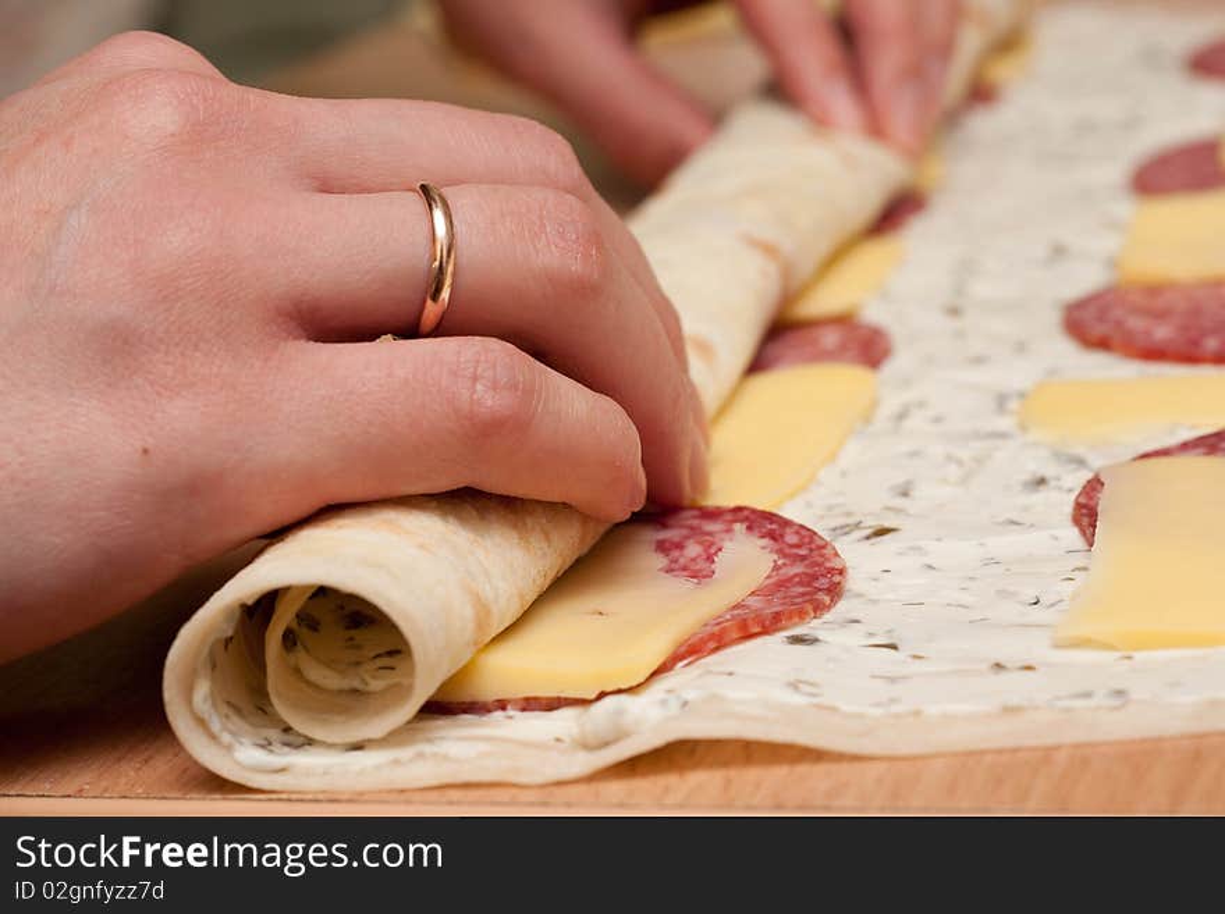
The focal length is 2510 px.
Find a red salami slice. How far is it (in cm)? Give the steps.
Location: (752, 616)
Opposite edges: (426, 708), (827, 541)
Apparent size = √((827 - 426)² + (708 - 541)²) = 434 px
Actual size ≈ 6.0 cm
Distance = focal length · actual size / apparent size = 2510 · 6.0 / 434 = 34.7 cm
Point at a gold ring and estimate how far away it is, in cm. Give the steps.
Location: (437, 259)
Opposite edges: (433, 331), (437, 188)
Apparent size = √((437 - 433)² + (331 - 188)²) = 143 px
Actual size ≈ 1.9 cm
Distance = focal length · actual size / apparent size = 2510 · 1.9 / 143 = 33.3 cm
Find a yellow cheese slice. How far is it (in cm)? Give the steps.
Location: (607, 622)
Opposite edges: (435, 697), (763, 547)
Apparent size = √((763 - 435)² + (697 - 547)²) = 361 px
Actual size ≈ 4.7 cm
Distance = focal length · actual size / apparent size = 2510 · 4.7 / 361 = 32.7 cm
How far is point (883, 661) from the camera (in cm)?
32.2
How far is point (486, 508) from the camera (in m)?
0.33
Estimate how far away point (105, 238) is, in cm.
31.3
